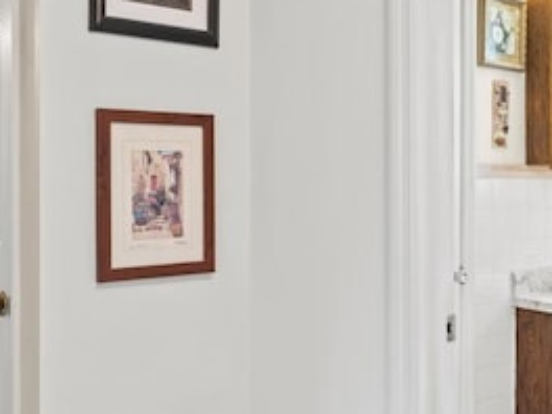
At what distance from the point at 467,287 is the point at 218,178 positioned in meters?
1.10

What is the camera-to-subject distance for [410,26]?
162cm

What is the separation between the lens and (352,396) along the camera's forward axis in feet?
5.76

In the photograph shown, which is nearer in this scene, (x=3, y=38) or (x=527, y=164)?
(x=3, y=38)

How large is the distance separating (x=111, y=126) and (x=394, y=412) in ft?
3.10

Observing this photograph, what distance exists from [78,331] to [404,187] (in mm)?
839

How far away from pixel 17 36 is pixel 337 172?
0.87 m

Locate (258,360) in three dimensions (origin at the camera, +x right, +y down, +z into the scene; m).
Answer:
(-0.06, 0.44, 2.01)

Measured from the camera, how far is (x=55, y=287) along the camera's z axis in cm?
162

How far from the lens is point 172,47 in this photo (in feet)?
6.02

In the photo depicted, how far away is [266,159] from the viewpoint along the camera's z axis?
6.49ft

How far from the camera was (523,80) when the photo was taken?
9.53ft

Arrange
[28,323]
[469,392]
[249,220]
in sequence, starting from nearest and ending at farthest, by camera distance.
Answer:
1. [28,323]
2. [249,220]
3. [469,392]

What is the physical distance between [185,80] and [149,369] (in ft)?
2.54

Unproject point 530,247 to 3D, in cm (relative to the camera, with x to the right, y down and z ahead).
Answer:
(97, 16, 294)

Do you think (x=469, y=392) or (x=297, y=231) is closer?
(x=297, y=231)

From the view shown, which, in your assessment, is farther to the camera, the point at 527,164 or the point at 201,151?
the point at 527,164

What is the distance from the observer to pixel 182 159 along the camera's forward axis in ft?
6.12

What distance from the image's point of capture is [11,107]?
5.69ft

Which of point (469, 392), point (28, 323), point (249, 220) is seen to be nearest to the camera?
point (28, 323)

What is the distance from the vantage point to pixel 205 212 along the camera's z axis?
1923mm

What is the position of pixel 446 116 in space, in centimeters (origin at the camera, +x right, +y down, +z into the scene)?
(37, -21, 167)

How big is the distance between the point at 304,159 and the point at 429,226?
379 mm
